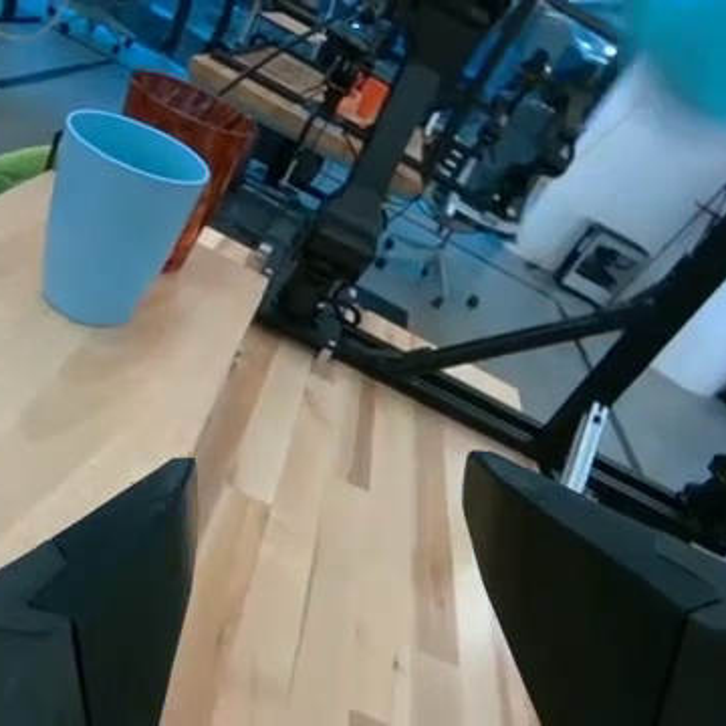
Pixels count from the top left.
Q1. Measured side to side, is the blue cup at [130, 172] larger than 15 centimetres?
A1. no

Q2. What's the overall length of the blue cup at [130, 172]?
A2. around 11.7 centimetres

